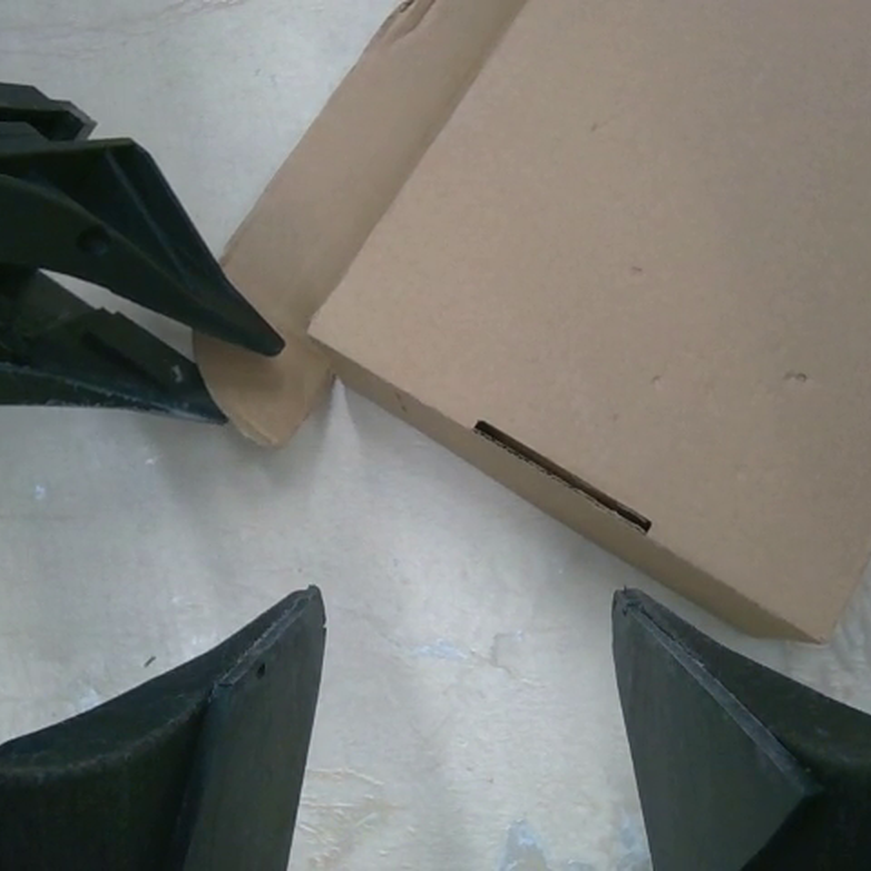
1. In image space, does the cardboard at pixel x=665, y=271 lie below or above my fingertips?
In the photo, the cardboard at pixel x=665, y=271 is above the fingertips.
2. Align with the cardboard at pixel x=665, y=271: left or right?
From the hand's current position, the cardboard at pixel x=665, y=271 is to the right.
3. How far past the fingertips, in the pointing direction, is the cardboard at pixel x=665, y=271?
The approach-axis offset between the TCP and the cardboard at pixel x=665, y=271 is 12.4 cm.
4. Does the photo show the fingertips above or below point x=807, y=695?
The fingertips appear above point x=807, y=695 in the photo.
